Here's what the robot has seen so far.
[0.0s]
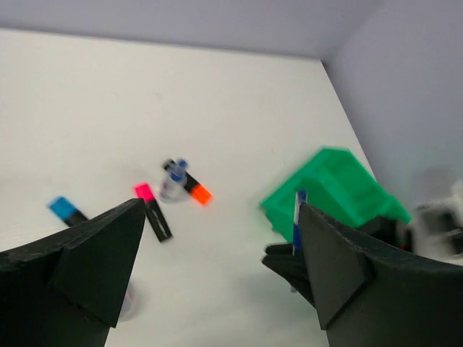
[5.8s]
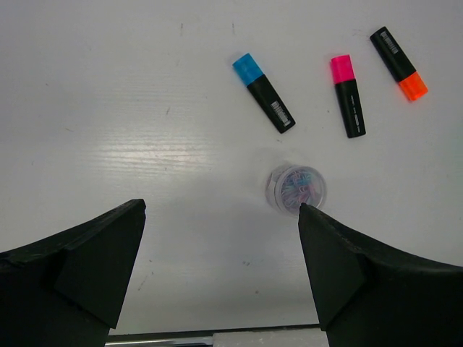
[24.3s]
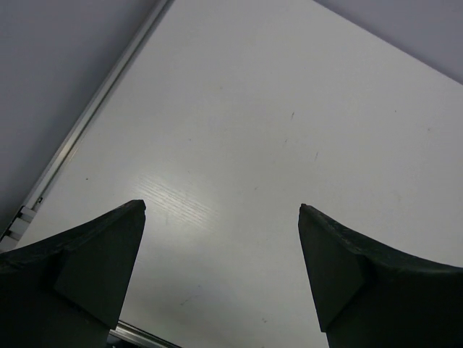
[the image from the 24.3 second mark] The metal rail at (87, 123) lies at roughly 47 cm from the camera.
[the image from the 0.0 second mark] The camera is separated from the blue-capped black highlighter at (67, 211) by 43 cm.
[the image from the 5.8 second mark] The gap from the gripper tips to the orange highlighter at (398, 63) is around 36 cm.
